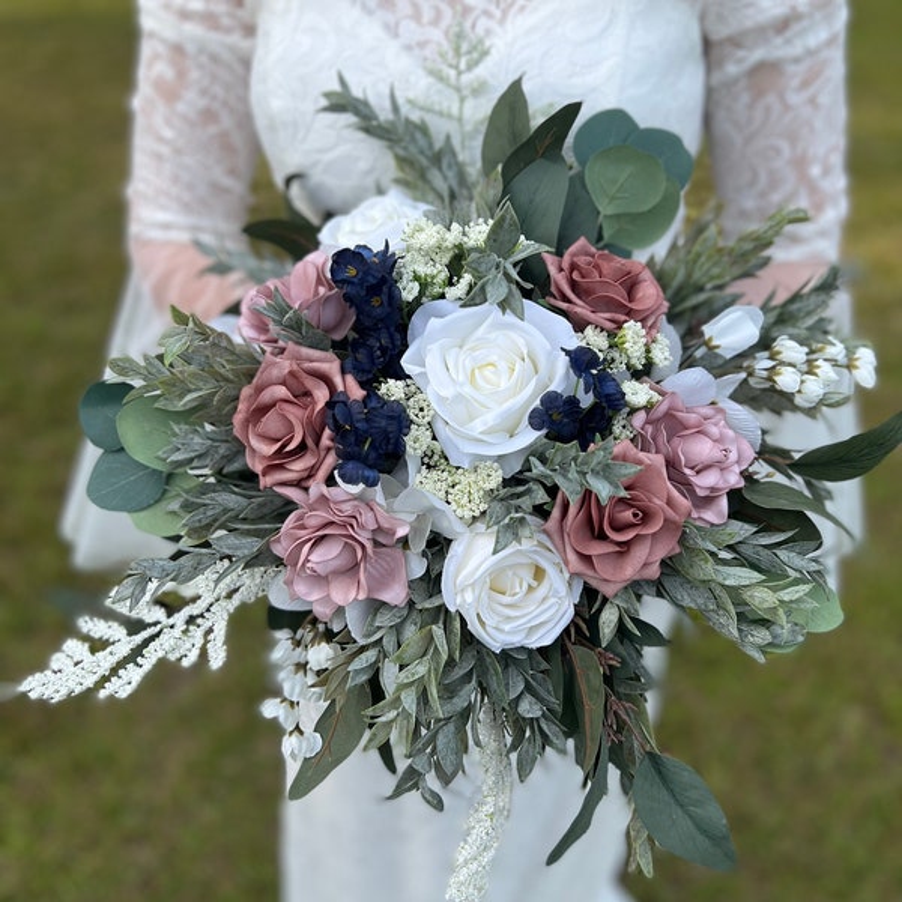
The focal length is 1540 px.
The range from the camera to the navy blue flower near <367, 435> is 75.6 cm.
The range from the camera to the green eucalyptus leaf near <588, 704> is 77.6 cm.
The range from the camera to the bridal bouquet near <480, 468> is 76.7 cm.
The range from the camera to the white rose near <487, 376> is 76.0 cm.
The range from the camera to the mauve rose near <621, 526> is 75.6 cm.
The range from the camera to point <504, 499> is 77.3 cm.
